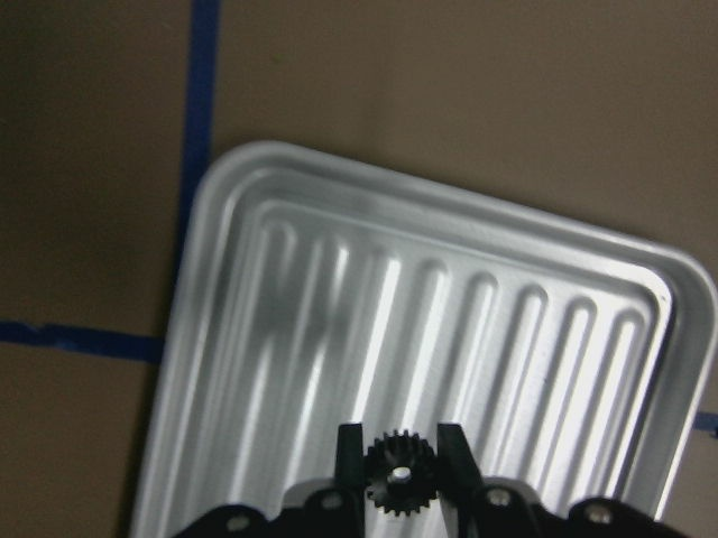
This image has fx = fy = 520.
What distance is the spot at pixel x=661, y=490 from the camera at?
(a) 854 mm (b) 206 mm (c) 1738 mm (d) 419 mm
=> (b) 206 mm
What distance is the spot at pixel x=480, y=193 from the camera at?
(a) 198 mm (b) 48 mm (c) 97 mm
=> (a) 198 mm
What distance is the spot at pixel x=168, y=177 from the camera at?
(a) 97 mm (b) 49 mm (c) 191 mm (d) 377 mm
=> (c) 191 mm
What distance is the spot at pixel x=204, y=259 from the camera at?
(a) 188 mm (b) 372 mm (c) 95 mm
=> (a) 188 mm
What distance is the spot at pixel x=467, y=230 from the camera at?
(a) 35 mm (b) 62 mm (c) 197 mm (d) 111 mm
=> (c) 197 mm
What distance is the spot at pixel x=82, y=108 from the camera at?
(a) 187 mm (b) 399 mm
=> (a) 187 mm
